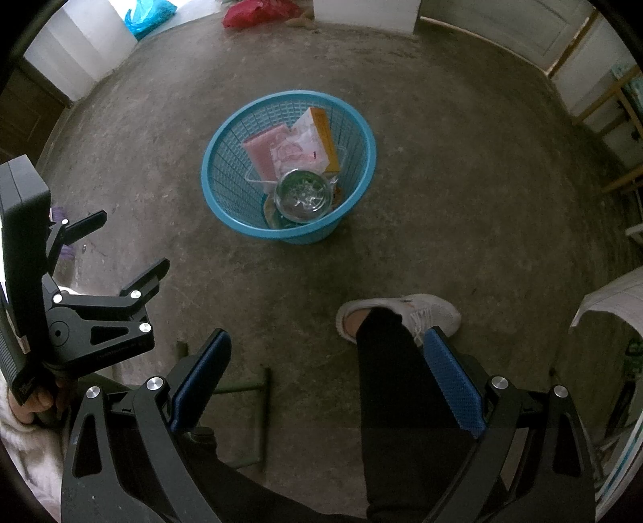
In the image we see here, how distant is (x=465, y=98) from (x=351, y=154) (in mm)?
558

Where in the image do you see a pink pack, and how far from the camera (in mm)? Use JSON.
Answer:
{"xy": [261, 151], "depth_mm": 373}

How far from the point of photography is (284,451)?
0.466 meters

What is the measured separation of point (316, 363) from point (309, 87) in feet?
2.355

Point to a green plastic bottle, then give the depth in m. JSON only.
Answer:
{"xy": [304, 197], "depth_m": 0.293}

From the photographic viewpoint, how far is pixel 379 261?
20.00 inches

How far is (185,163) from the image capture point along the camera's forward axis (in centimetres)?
56.6

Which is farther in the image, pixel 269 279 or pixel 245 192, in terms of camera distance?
pixel 269 279

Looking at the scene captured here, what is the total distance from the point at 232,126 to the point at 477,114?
26.98 inches

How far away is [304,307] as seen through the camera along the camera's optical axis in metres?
0.504

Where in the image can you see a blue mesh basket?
[225, 133]

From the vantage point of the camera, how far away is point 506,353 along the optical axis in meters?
0.465

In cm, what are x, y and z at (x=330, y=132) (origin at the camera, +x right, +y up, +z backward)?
(0.7, 21.0, -34.4)

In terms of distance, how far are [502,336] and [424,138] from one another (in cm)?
52.4

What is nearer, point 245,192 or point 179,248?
point 245,192

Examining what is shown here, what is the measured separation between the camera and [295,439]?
1.539ft

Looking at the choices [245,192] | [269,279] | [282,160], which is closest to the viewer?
[282,160]

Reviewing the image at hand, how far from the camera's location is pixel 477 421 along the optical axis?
6.3 cm

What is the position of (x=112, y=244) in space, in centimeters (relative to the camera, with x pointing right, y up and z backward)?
(-65.3, 7.4, -55.2)

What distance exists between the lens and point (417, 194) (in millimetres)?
521
